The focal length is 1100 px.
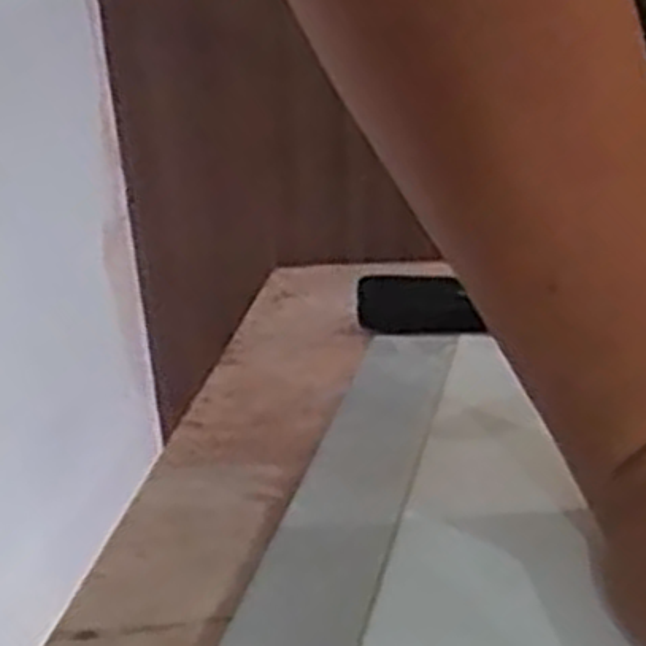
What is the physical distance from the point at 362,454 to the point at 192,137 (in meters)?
0.383

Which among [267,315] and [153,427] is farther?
[153,427]

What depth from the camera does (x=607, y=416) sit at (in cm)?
27.2

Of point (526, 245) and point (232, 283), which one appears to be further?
point (232, 283)

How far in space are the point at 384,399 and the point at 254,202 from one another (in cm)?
32.2

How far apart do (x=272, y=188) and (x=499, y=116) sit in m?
0.432

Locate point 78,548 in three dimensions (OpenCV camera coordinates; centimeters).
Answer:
(-18.2, 16.8, 82.5)

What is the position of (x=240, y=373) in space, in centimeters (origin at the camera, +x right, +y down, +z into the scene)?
(-3.6, 2.3, 48.8)

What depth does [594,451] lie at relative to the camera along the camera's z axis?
10.86 inches

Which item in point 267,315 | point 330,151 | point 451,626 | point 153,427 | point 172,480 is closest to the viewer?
point 451,626

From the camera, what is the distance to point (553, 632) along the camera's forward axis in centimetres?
26.3

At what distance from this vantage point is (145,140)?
0.713m

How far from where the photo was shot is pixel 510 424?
36.5cm

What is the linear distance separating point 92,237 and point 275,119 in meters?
0.161

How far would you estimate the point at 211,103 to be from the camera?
2.256ft

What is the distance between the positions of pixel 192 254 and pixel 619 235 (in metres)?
0.488

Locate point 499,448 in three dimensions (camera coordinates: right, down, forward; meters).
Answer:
(0.058, 0.041, 0.354)

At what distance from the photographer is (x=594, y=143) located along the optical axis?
265mm

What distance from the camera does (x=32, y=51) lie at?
729 mm

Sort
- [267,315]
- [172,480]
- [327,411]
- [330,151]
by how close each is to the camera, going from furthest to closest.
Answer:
[330,151] → [267,315] → [327,411] → [172,480]

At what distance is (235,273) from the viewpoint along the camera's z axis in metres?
0.724

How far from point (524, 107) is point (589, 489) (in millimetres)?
98

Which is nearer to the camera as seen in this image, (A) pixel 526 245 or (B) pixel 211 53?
(A) pixel 526 245
